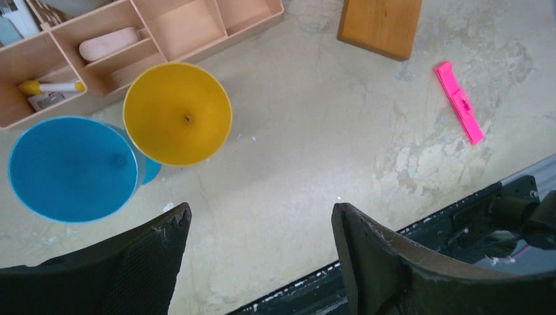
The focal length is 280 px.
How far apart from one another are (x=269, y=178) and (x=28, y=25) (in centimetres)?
32.9

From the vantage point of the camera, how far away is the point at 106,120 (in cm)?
35.8

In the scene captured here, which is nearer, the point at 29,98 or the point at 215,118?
the point at 215,118

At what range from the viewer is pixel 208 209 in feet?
1.313

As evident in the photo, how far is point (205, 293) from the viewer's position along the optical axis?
0.410 metres

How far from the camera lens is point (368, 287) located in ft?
0.348

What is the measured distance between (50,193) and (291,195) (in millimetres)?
288

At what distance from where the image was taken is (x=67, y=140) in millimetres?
243

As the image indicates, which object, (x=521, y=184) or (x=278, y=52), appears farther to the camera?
(x=521, y=184)

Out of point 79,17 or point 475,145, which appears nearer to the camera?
point 79,17

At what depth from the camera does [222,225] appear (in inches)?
16.04

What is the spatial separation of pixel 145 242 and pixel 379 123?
42.4cm

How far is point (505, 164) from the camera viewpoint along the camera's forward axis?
534mm

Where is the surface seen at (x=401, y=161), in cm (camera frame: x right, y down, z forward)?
(20.1, 0.2, 47.4)

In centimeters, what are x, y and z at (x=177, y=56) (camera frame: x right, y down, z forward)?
(-13.0, -12.9, 34.8)

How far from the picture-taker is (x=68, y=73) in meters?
0.338

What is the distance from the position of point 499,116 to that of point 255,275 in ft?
1.713

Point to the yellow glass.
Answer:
[177, 113]
